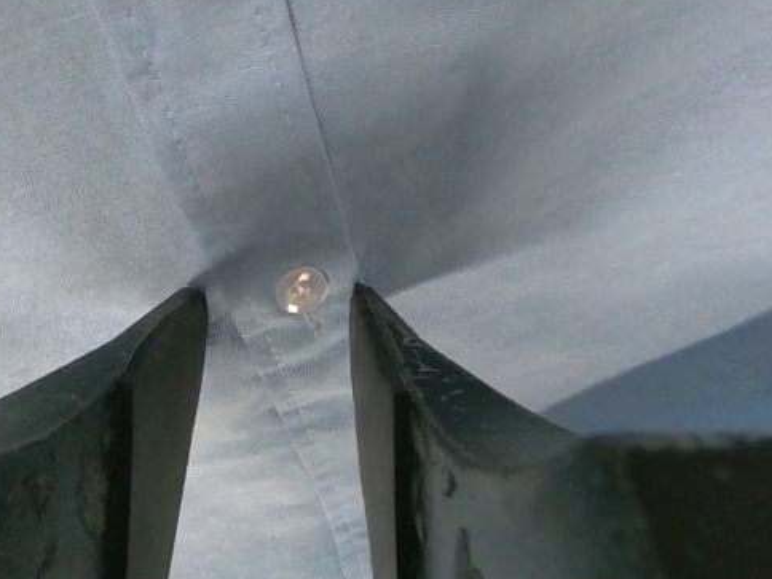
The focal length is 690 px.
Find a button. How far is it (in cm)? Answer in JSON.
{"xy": [302, 287], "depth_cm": 13.1}
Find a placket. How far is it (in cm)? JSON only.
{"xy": [279, 356], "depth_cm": 14.1}
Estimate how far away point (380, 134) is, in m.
0.113
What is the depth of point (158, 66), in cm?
10.6
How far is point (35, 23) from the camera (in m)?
0.103
